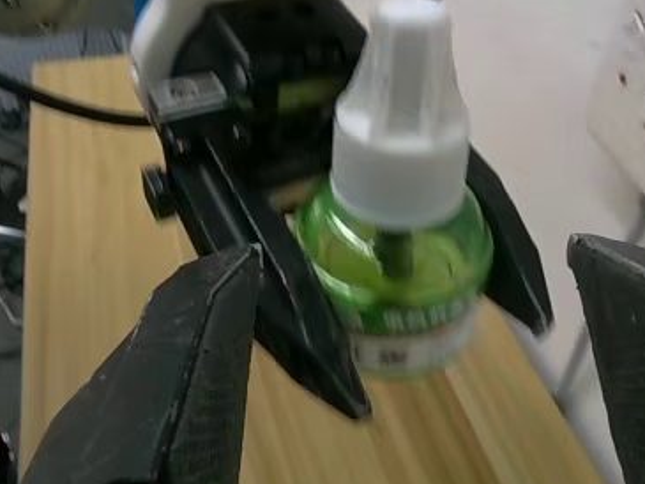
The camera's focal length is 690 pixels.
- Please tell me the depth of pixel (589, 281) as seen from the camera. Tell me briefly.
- From where the picture was taken, pixel (589, 281) is about 9.7 centimeters away.
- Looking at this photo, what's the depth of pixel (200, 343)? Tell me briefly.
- In this image, the depth of pixel (200, 343) is roughly 7.4 centimeters.
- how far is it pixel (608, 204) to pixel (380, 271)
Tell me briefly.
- Pixel (608, 204) and pixel (380, 271) sit about 25.9 centimeters from each other.
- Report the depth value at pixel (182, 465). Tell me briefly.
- Pixel (182, 465) lies at roughly 6.5 centimeters from the camera.
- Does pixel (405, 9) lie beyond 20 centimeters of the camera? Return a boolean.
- false
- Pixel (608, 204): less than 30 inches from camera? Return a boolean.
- true
